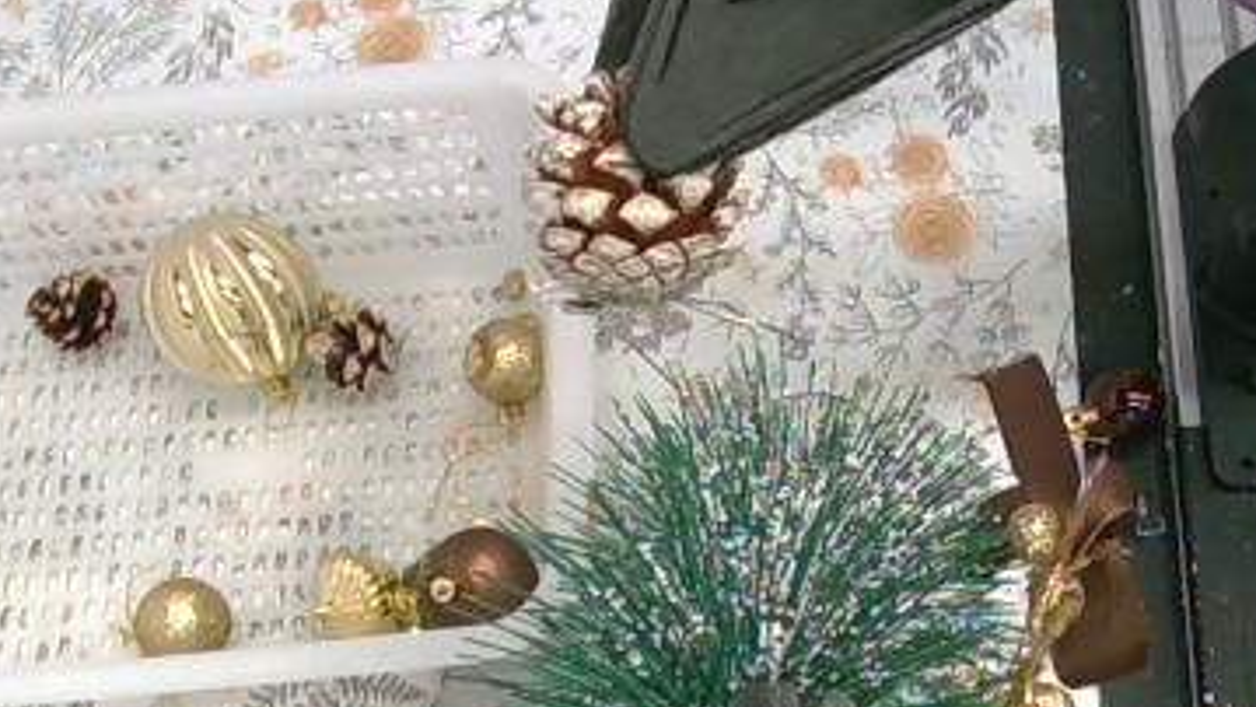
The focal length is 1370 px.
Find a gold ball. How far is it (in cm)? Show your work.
Position in the image: (183, 614)
Opposite edges: (134, 617), (232, 617)
Span in the image = 232 - 134 = 98 px
Real span ≈ 3.8 cm
Distance from the camera = focal length × real span / span in the image = 1370 × 3.8 / 98 = 53.1 cm
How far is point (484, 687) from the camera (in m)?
0.58
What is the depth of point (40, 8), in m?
0.73
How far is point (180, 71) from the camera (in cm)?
71.4
